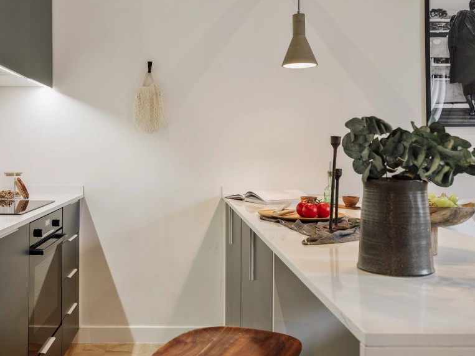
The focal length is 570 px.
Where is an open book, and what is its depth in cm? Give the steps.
Pixel: (269, 196)
Opposite edges: (226, 198), (303, 194)
Span in the image = √((303 - 226)² + (198 - 194)²) = 77 px
Physical span ≈ 39.3 cm
Depth = focal length · physical span / span in the image = 570 · 39.3 / 77 = 290.9 cm
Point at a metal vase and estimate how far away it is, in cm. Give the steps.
Pixel: (396, 229)
Opposite edges: (392, 178), (398, 276)
Span in the image = √((398 - 392)² + (276 - 178)²) = 98 px
Physical span ≈ 25.6 cm
Depth = focal length · physical span / span in the image = 570 · 25.6 / 98 = 148.9 cm
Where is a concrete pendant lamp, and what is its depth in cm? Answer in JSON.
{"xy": [299, 37], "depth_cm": 278.2}
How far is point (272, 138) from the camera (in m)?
3.344
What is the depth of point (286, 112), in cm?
335.0
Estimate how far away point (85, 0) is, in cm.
334.0
